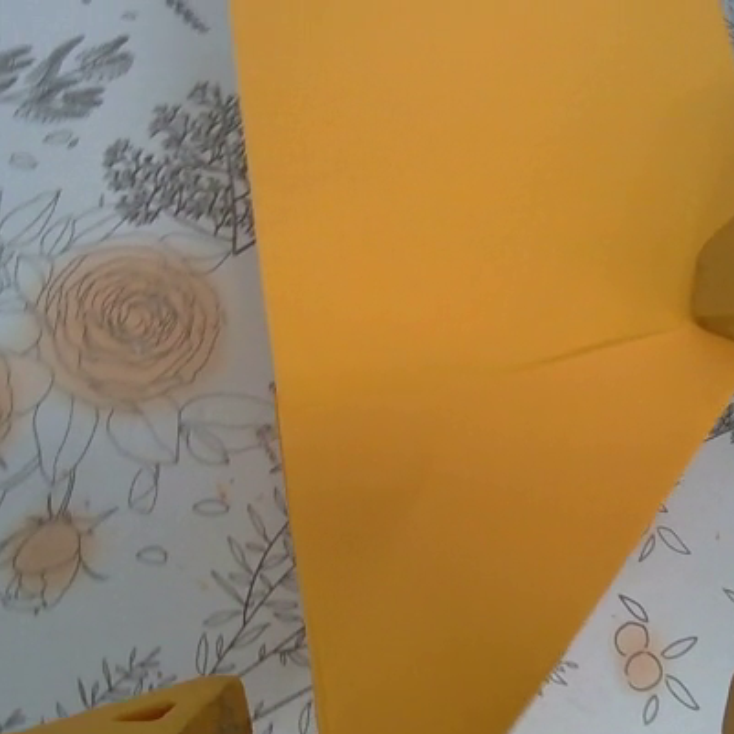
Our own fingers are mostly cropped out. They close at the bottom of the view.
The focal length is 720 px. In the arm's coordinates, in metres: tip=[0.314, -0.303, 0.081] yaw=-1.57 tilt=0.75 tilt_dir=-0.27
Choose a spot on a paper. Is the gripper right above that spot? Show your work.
Paper: at (480, 367)
Where the gripper would land: (453, 696)
Error right in the image ≈ 0.003 m
Error up in the image ≈ 0.054 m
Image right, in the arm's axes = (cos(yaw), sin(yaw)) = (cos(-1.57), sin(-1.57)) = (0.001, -1.000)
Image up, in the arm's axes = (-sin(yaw), cos(yaw)) = (1.000, 0.001)
Move = error right × image right + error up × image up = 0.003 × (0.001, -1.000) + 0.054 × (1.000, 0.001) = (0.054, -0.003) m
Goal = tip + move = (0.314, -0.303) + (0.054, -0.003) = (0.368, -0.306) m
Length of the move = √(0.054² + (-0.003)²) = 0.054 m
Lined up (within 0.02 m)? 0.054 ≥ 0.02, so no
